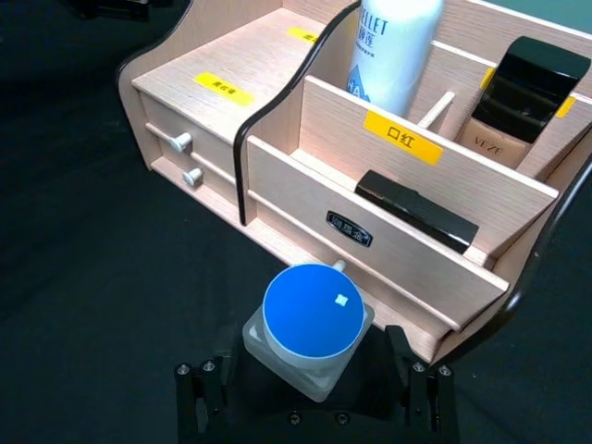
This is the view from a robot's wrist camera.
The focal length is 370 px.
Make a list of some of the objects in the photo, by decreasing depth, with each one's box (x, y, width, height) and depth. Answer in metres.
1. wooden desktop organizer: [118, 0, 474, 363]; 0.247 m
2. light blue bottle: [347, 0, 97, 117]; 0.197 m
3. foundation bottle: [457, 37, 133, 131]; 0.181 m

